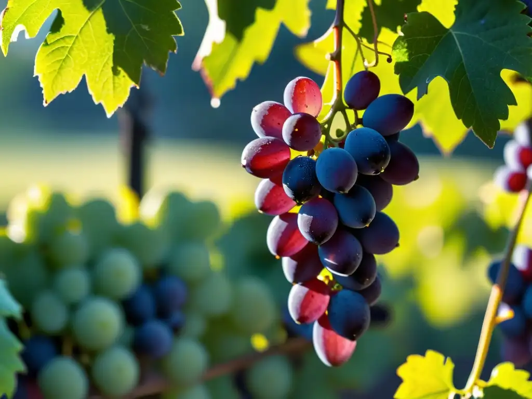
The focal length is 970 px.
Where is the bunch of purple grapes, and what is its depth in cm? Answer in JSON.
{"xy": [331, 202], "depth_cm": 41.2}
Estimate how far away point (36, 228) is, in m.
0.63
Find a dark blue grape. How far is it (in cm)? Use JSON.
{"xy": [389, 114], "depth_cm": 39.9}
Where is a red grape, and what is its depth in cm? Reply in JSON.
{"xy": [331, 344], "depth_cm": 43.7}
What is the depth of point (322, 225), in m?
0.40
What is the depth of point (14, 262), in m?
0.61
